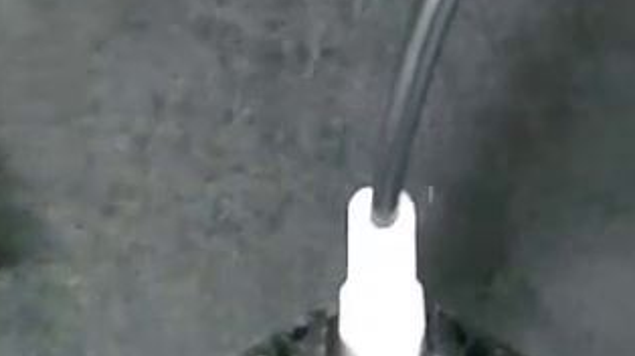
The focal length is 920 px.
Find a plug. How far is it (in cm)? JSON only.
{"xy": [383, 278], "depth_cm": 11.9}
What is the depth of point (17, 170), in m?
0.136
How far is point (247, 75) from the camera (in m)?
0.125
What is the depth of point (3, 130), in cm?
13.2
